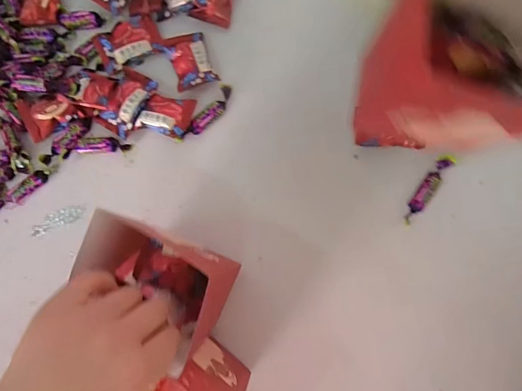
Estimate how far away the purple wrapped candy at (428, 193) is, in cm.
39.1
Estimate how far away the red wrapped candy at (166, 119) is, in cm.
41.1
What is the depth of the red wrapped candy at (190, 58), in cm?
42.5
